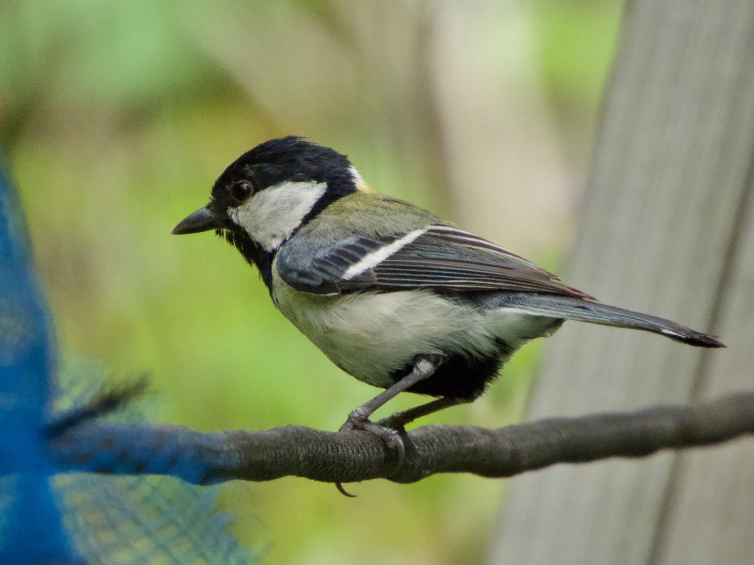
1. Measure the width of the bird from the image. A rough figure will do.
2 inches
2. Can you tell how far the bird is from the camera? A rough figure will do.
10 inches
